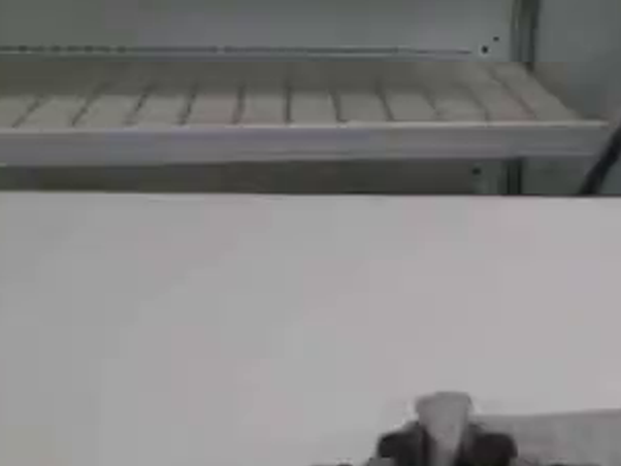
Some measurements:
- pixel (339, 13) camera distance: 109.3 centimetres
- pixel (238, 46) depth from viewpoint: 108.3 centimetres
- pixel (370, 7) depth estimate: 108.5 centimetres
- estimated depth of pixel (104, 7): 108.2 centimetres
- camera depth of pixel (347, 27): 110.0 centimetres
